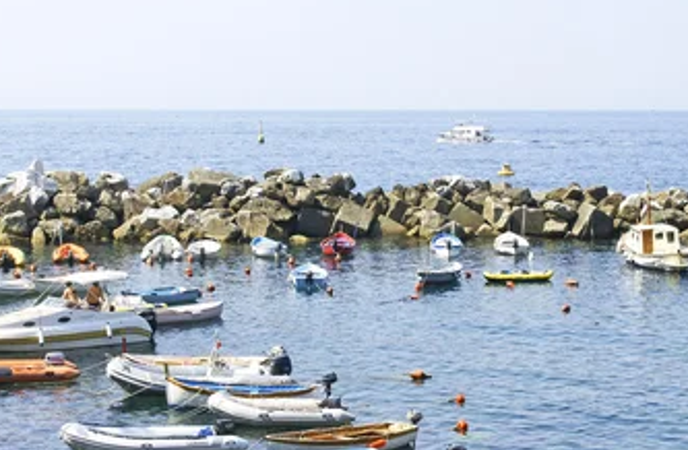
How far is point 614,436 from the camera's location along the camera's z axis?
36.5m

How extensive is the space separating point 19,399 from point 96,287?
37.8 ft

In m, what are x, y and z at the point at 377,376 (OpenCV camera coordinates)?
(1.24, 5.65, 44.86)

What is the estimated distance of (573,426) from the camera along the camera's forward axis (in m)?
37.7

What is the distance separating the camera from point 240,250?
77.9 metres

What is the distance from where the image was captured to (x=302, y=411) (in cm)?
3801

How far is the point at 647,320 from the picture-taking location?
182 feet

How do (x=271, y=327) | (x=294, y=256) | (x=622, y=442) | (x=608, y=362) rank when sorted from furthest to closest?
(x=294, y=256) → (x=271, y=327) → (x=608, y=362) → (x=622, y=442)

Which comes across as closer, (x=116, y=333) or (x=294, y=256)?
(x=116, y=333)

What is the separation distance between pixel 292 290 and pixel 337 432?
29.5 meters

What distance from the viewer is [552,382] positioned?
43.3 m

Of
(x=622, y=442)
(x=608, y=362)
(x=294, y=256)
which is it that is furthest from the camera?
(x=294, y=256)

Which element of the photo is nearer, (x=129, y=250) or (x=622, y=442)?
(x=622, y=442)

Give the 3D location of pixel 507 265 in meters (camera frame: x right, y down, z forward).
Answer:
(9.91, 2.45, 72.38)

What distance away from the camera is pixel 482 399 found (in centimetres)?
4107

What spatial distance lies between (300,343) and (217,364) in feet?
27.1

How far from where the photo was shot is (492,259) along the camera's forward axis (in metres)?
74.7

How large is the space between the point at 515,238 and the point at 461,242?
4.69 m

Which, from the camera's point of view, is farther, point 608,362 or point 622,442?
point 608,362

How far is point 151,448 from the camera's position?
1347 inches

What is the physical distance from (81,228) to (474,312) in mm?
33238

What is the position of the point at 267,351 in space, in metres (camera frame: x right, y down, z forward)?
(-3.11, 5.18, 49.32)

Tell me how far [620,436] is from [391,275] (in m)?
33.0
